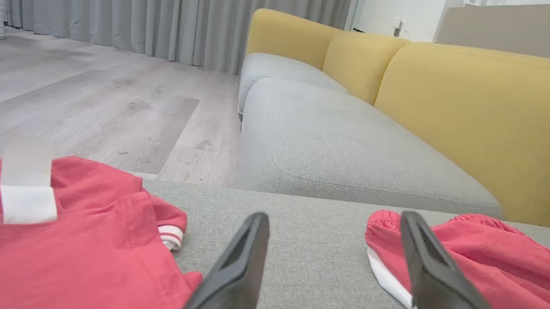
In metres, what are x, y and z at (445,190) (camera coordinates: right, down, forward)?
(0.362, 0.074, 0.668)

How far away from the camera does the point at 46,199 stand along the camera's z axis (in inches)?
8.60

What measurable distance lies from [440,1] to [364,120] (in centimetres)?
121.5

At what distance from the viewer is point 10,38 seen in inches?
111.24

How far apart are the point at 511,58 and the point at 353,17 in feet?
8.420

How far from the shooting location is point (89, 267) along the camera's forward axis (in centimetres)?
18.7

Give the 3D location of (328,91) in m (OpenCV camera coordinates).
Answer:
(0.226, -0.261, 1.430)

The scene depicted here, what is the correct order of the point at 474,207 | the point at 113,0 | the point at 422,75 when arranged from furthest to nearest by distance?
the point at 113,0 > the point at 422,75 > the point at 474,207

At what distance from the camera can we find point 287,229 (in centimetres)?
33.5

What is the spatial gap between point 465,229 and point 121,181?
275 millimetres

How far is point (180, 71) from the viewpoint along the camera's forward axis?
3.024 metres

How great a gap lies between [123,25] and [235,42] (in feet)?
3.210

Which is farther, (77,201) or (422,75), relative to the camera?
(422,75)

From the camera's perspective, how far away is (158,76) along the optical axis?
2.680m

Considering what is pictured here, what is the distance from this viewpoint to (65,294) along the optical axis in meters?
0.169

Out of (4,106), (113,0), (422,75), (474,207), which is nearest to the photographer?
(474,207)

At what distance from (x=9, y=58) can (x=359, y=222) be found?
2600 millimetres

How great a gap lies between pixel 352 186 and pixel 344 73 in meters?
1.661

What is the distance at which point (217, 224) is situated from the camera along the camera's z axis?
322 millimetres

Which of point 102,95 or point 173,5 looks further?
point 173,5

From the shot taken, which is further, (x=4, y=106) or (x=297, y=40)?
(x=297, y=40)

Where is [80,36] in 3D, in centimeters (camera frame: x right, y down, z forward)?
(-168.3, -102.2, 336.3)

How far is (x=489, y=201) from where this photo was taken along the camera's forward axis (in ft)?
2.265
